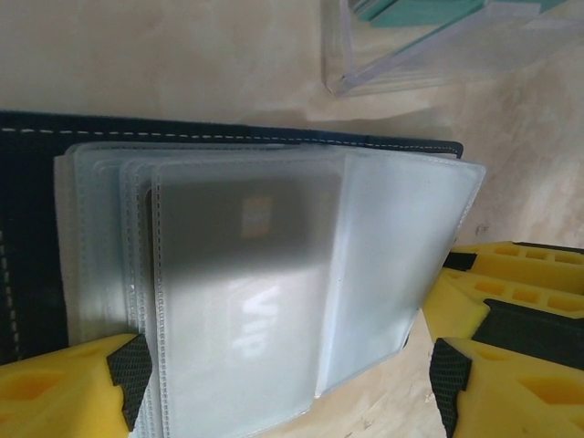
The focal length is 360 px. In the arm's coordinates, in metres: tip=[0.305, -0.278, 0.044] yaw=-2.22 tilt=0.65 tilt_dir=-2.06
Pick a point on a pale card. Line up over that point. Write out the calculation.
Pale card: at (242, 228)
Spot straight below the gripper: (255, 322)
Offset right in the image ≈ -0.003 m
Offset up in the image ≈ 0.030 m
Image right, in the arm's axes = (cos(yaw), sin(yaw)) = (cos(-2.22), sin(-2.22)) = (-0.605, -0.797)
Image up, in the arm's axes = (-sin(yaw), cos(yaw)) = (0.797, -0.605)
Move = offset right · image right + offset up · image up = -0.003 · (-0.605, -0.797) + 0.030 · (0.797, -0.605) = (0.026, -0.016) m
Goal = tip + move = (0.305, -0.278) + (0.026, -0.016) = (0.331, -0.294) m
Distance to move = √(0.026² + (-0.016)²) = 0.031 m
Already lined up (within 0.02 m)? 0.031 ≥ 0.02, so no
